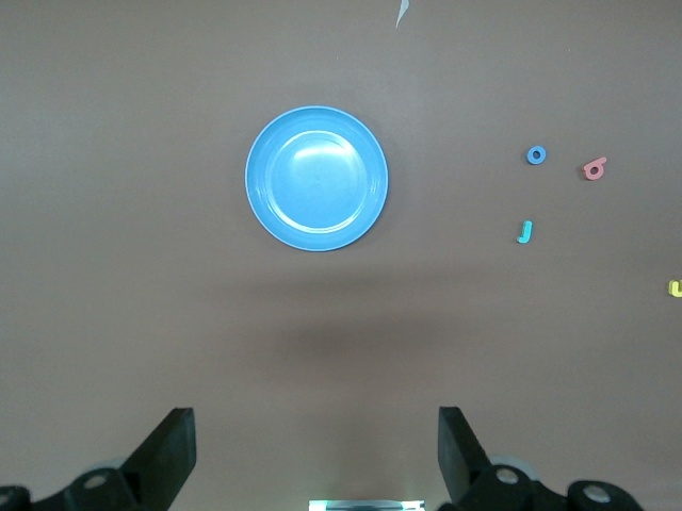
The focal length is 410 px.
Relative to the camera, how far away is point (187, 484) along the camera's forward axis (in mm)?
690

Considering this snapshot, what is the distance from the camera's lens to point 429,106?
56.8cm

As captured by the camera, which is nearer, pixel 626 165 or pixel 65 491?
pixel 65 491

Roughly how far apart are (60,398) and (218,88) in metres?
0.557

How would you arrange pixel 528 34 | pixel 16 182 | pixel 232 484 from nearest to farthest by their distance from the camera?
pixel 528 34 → pixel 16 182 → pixel 232 484

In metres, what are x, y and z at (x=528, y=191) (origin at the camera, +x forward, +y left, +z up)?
(0.585, -0.261, 0.098)

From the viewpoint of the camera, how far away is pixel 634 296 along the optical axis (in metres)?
0.608

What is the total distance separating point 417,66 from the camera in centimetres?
55.8

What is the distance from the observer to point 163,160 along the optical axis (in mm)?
592

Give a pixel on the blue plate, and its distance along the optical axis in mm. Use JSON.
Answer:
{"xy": [317, 179], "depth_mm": 585}

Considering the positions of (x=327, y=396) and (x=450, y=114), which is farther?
(x=327, y=396)

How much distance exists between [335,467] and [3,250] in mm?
621

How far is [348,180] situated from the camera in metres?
0.584

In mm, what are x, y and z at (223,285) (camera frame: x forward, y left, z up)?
(625, 183, -39)

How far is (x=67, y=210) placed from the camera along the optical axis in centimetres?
61.1

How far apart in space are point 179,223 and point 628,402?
741 mm

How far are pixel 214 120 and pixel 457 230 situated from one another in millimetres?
380

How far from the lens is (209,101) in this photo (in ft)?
1.888
